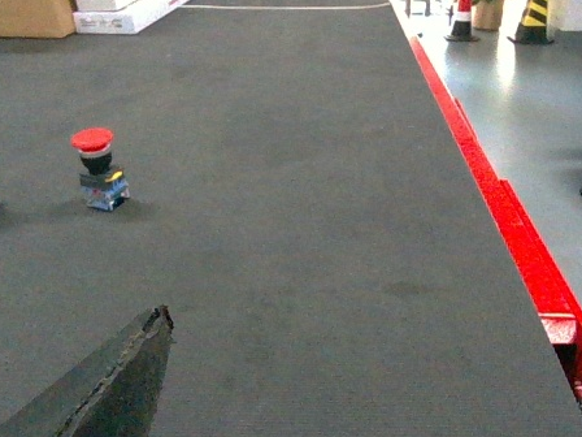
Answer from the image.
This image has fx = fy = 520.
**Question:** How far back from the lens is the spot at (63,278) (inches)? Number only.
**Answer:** 18.4

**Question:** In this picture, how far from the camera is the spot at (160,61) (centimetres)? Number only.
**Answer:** 102.5

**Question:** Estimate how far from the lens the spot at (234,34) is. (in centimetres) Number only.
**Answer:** 119.7

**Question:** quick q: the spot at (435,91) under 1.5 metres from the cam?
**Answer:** Yes.

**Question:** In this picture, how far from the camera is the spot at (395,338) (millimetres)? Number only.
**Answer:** 391

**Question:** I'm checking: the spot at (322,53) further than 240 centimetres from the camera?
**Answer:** No.

